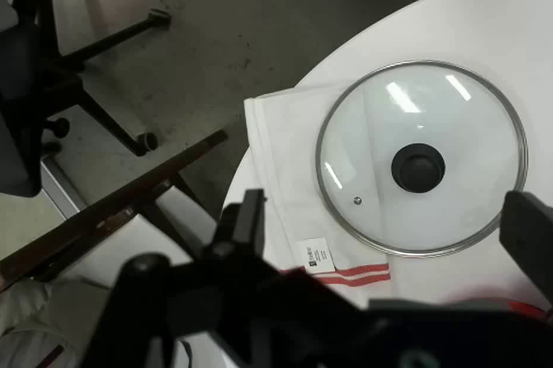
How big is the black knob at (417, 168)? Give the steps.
True size ≈ 5.9 cm
Edge pixels: (391, 168), (445, 168)
Size in pixels = 445 - 391 = 54 px
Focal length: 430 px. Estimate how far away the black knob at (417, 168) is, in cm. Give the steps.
Distance = focal length × true size / size in pixels = 430 × 5.9 / 54 = 47.0 cm
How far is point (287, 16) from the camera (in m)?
1.287
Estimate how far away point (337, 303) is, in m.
0.089
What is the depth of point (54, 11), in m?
1.456
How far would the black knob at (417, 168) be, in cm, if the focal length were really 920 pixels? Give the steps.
Distance = focal length × true size / size in pixels = 920 × 5.9 / 54 = 100.5 cm
